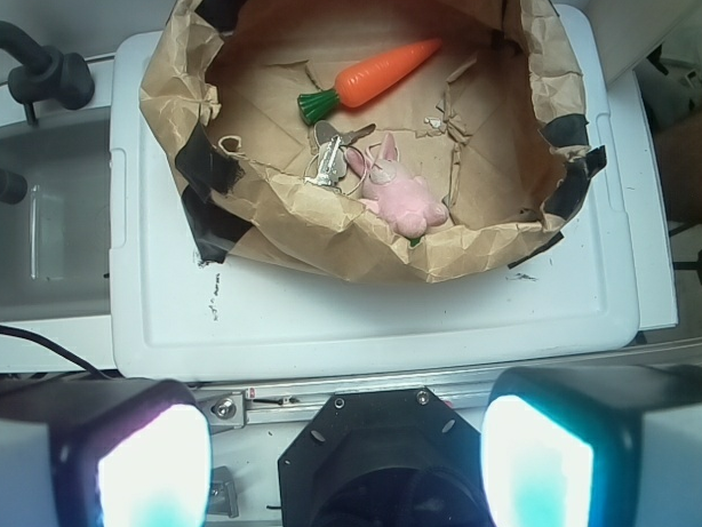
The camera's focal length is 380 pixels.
Please report the distance between the lens and the white worktop @ [364, 309].
A) 7.1cm B) 3.6cm C) 28.5cm D) 14.2cm
=> C
Let me check the distance from the white worktop @ [364, 309] to the spot at pixel [285, 288].
A) 19.6cm B) 11.0cm C) 6.2cm
=> C
Roughly how far is the spot at pixel [664, 231] from the spot at pixel [77, 215] in the actual scene?
A) 121.3cm B) 79.1cm C) 185.9cm D) 51.6cm
=> D
I need the depth offset of the spot at pixel [648, 353] relative to the spot at pixel [230, 23], please.
A) 3.0cm B) 7.7cm C) 12.4cm D) 4.8cm
=> B
what depth is the spot at pixel [136, 367] at
A) 59.8cm B) 12.8cm C) 27.7cm D) 128.9cm
=> C
Tell me if the spot at pixel [50, 38] is nearer to the camera than 74cm.
A) Yes B) No
=> A
For this image, determine the depth of the spot at pixel [664, 231].
A) 30.2cm B) 47.9cm
=> A
The spot at pixel [285, 288] and the spot at pixel [77, 215]: which of them is farther from the lens?
A) the spot at pixel [285, 288] B) the spot at pixel [77, 215]
=> B
